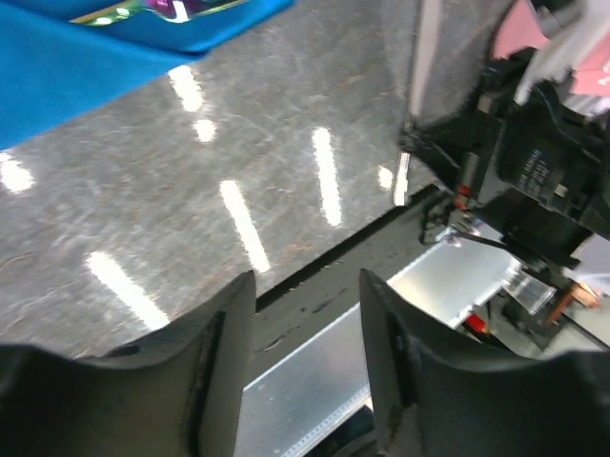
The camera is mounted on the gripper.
Q: does the tool need to go right to center on the blue cloth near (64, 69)
(A) No
(B) Yes
A: A
Q: How far is it, along the gripper's heading, from the fingertips to the blue cloth?
(A) 0.108 m
(B) 0.188 m
(C) 0.326 m
(D) 0.062 m
A: D
